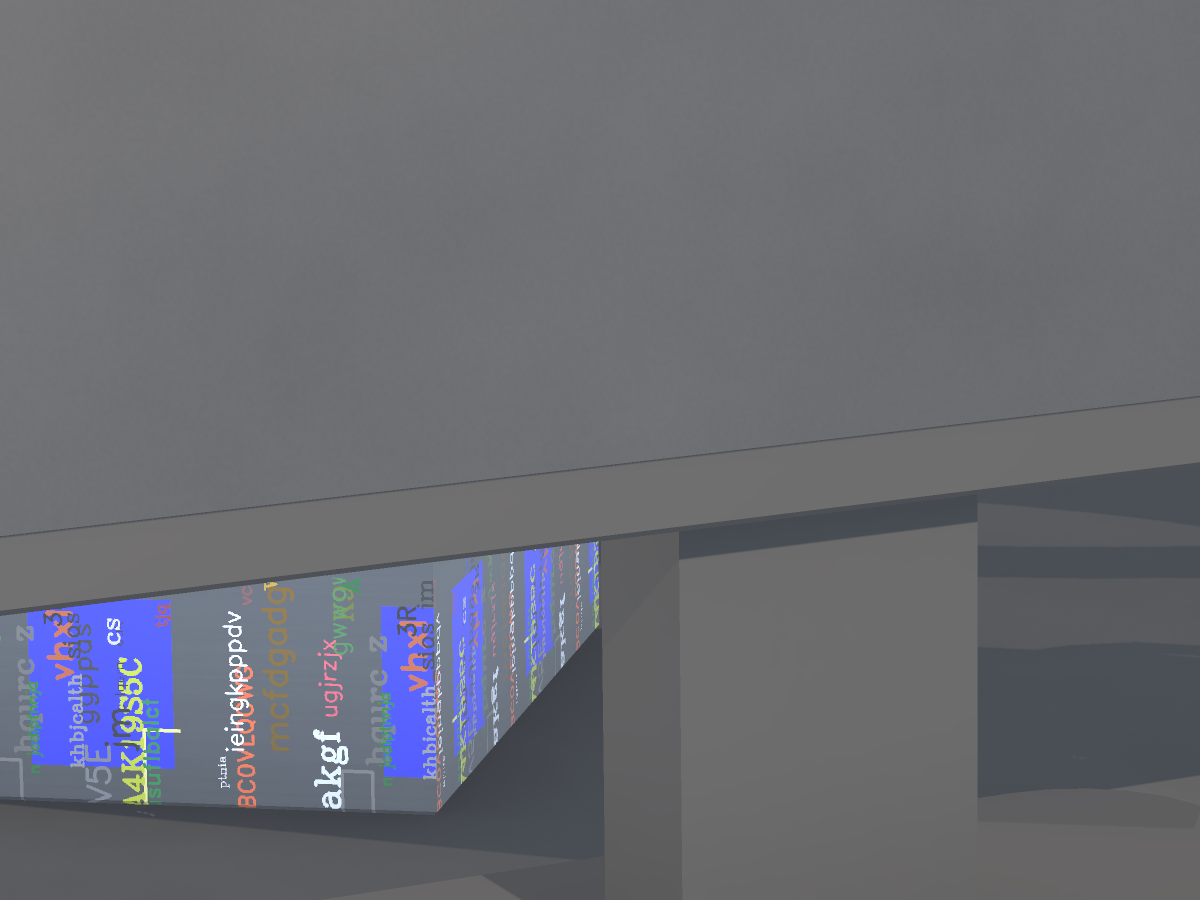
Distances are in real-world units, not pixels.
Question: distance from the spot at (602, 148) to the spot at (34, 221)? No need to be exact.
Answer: 0.09 m

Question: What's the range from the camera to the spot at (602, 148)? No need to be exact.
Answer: 0.85 m

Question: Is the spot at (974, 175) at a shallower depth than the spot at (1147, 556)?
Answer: yes

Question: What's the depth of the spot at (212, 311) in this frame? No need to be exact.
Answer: 0.82 m

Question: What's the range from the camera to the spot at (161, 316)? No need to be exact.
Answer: 0.82 m

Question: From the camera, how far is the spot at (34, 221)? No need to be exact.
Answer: 0.80 m

